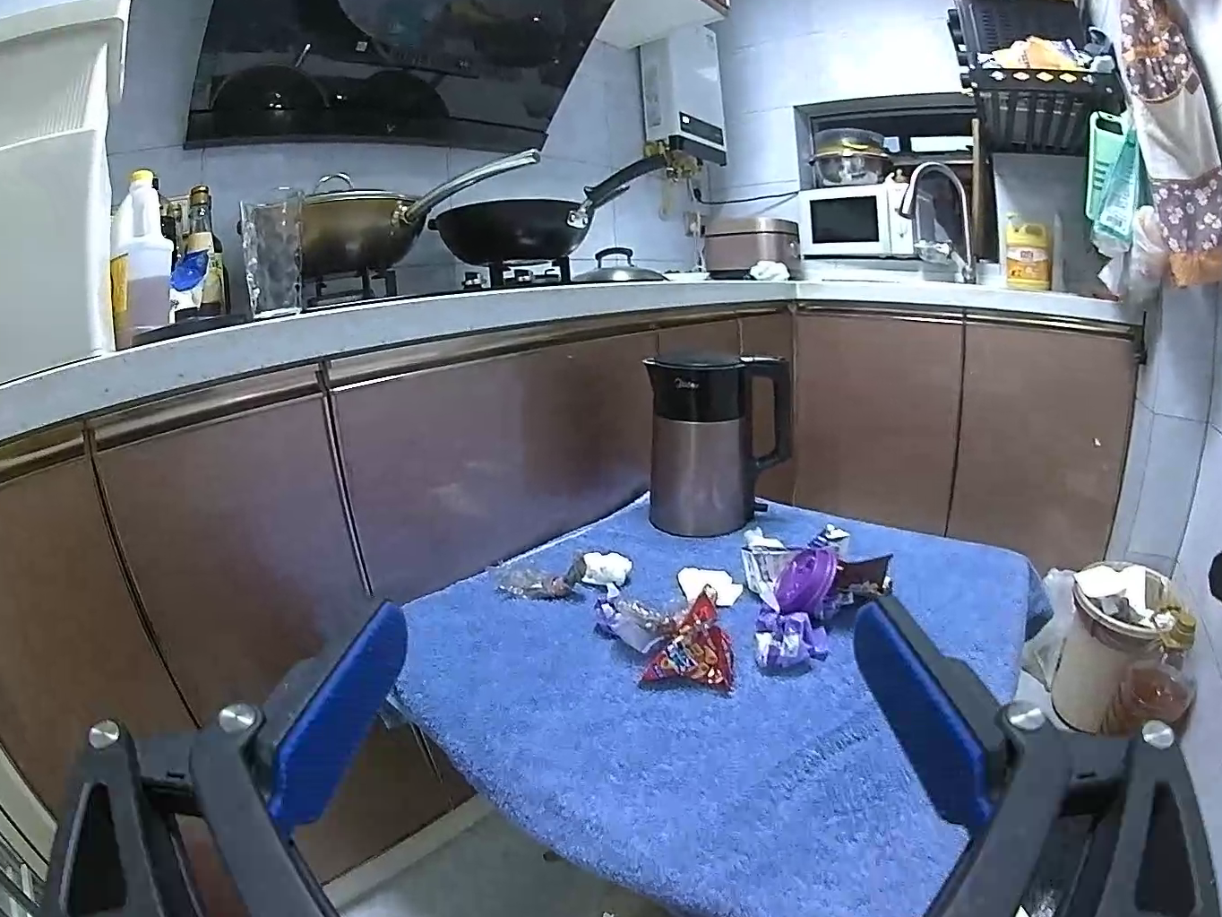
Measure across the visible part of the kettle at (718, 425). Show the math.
Actual size: about 24.6 cm
Edges: (718, 354), (718, 534)
Size in the image = 534 - 354 = 180 px
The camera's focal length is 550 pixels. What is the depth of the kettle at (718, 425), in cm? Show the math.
Depth = focal length * actual size / size in the image = 550 * 24.6 / 180 = 75.2 cm
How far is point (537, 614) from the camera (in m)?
0.572
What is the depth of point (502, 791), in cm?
34.9
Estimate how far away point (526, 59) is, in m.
1.015
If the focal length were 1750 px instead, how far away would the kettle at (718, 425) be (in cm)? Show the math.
Depth = focal length * actual size / size in the image = 1750 * 24.6 / 180 = 239.2 cm
